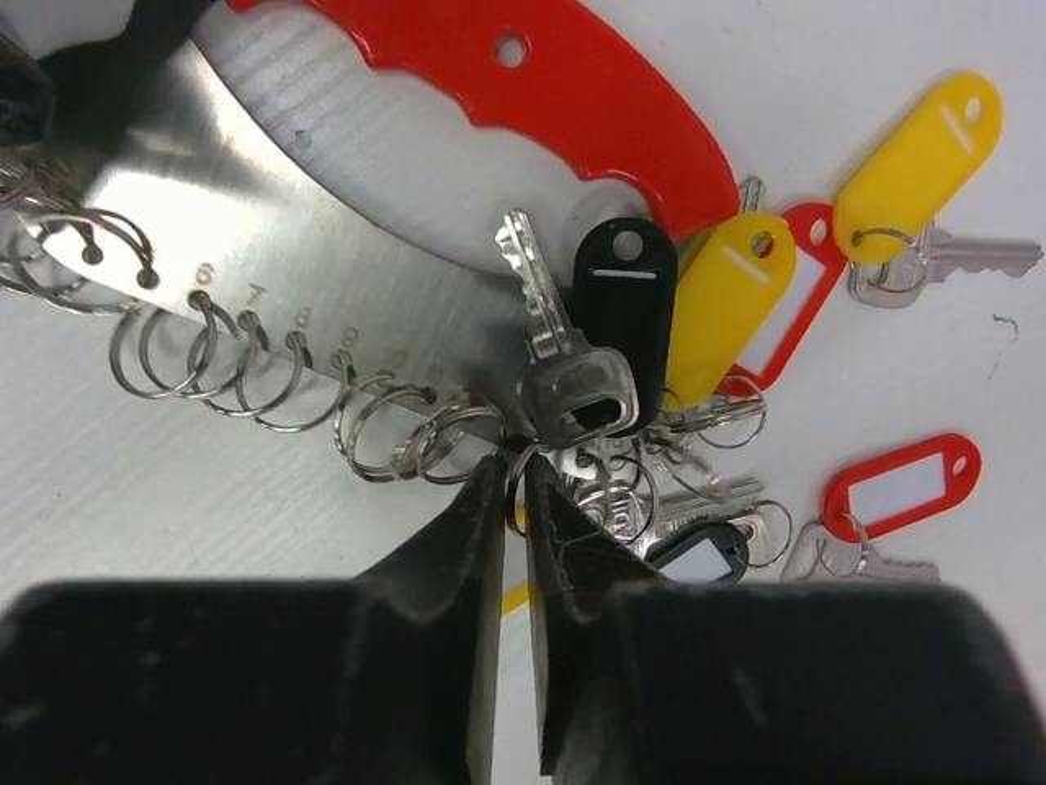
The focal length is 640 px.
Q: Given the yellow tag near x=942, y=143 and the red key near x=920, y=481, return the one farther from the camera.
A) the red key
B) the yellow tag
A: A) the red key
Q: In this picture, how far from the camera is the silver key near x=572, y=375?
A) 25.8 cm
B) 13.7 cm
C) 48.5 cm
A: B) 13.7 cm
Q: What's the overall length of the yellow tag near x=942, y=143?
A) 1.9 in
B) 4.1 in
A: A) 1.9 in
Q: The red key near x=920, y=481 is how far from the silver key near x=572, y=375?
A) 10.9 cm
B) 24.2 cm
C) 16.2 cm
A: A) 10.9 cm
